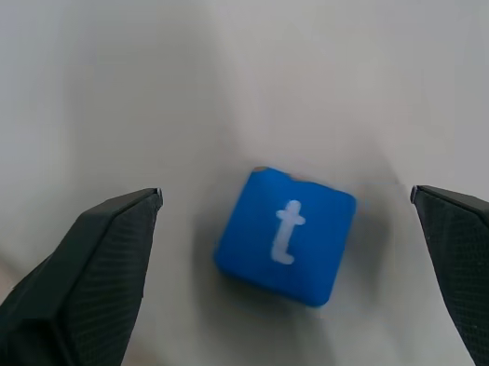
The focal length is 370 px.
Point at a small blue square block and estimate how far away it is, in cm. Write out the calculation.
Pixel: (282, 241)
Edge pixels: (231, 217), (342, 254)
Size in pixels = sqrt((342 - 231)^2 + (254 - 217)^2) = 117 px
Real size: about 3.1 cm
Distance = focal length * real size / size in pixels = 370 * 3.1 / 117 = 9.8 cm
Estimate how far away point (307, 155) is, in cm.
11.5
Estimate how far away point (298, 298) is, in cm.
9.0
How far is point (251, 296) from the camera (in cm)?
9.9
